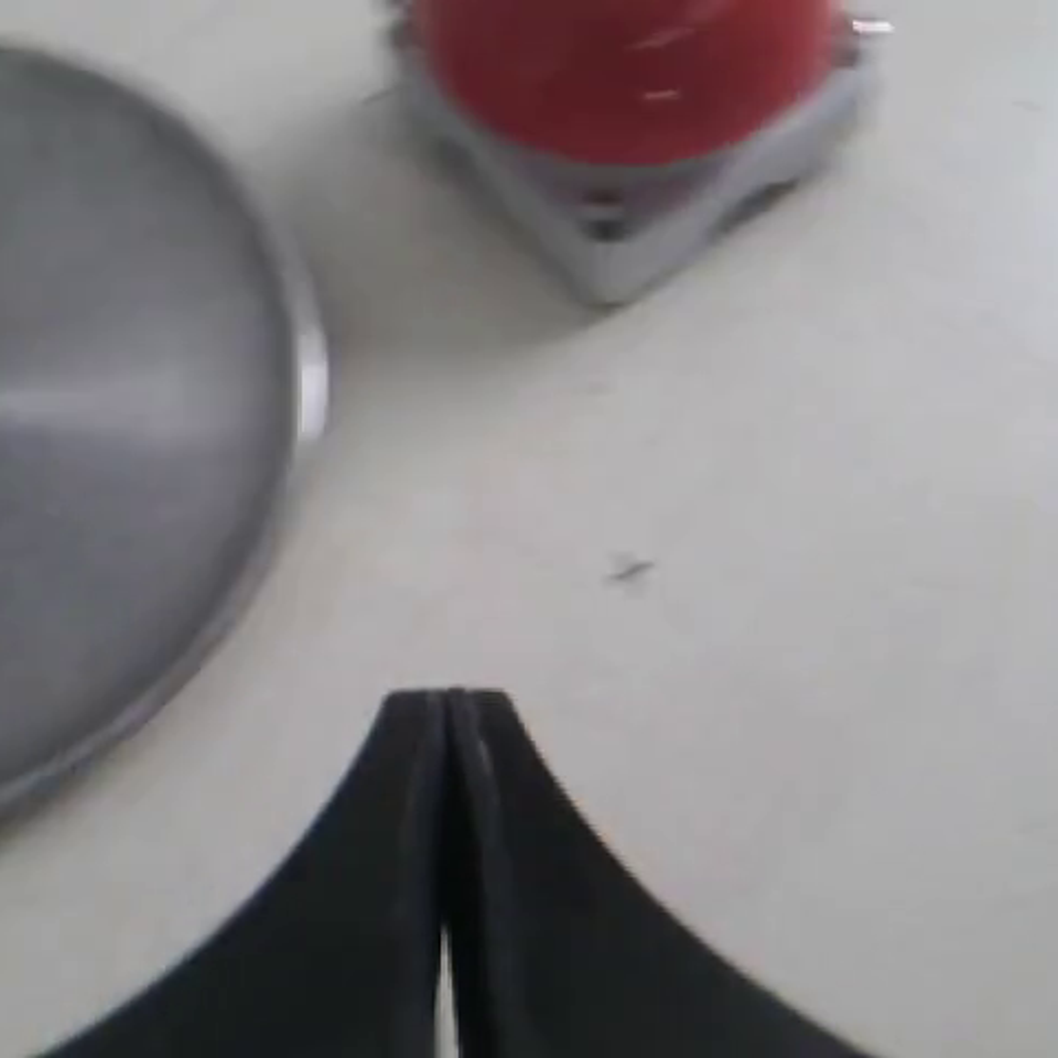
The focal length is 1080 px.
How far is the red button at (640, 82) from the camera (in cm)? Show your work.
Actual size ~ 7.6 cm
Edges: (441, 82), (818, 82)
Size in pixels = 818 - 441 = 377 px
Depth = focal length * actual size / size in pixels = 1080 * 7.6 / 377 = 21.8 cm
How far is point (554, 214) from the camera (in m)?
0.240
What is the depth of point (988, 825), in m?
0.204
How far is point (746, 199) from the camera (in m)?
0.256
